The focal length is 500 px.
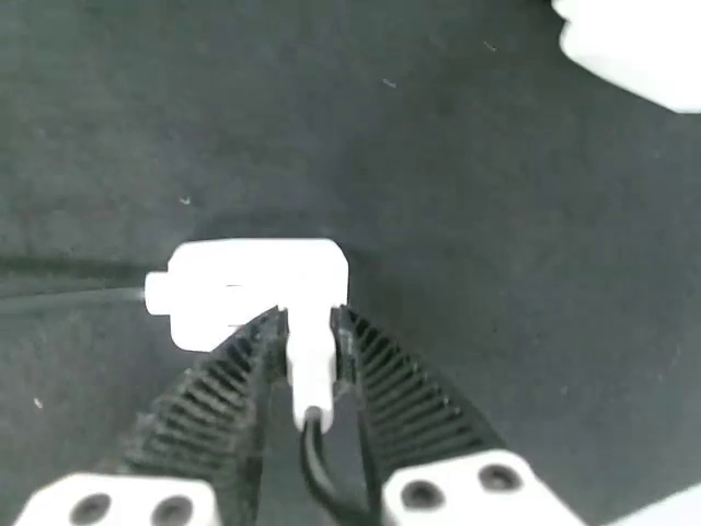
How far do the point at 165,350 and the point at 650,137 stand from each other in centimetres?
17.7

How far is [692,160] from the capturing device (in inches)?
7.16

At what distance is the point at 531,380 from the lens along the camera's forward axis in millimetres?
193

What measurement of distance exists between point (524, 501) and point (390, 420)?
27mm

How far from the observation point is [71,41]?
0.127 m

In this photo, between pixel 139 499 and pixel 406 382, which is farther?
pixel 406 382

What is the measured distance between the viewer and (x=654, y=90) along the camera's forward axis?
0.167 m

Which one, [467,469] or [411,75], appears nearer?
[467,469]

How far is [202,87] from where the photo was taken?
0.442ft

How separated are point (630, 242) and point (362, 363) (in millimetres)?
131

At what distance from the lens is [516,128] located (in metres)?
0.158

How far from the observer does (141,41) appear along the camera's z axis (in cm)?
13.0

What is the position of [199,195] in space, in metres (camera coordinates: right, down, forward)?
(-0.041, -0.017, 0.142)

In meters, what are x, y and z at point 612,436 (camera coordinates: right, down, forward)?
(0.116, 0.078, 0.216)

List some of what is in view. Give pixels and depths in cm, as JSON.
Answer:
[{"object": "white plug", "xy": [310, 378], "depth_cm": 11.8}, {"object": "white socket block", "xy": [251, 287], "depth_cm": 14.0}]

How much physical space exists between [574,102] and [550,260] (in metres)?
0.054

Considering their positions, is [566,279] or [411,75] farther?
[566,279]

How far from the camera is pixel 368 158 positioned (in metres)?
0.148
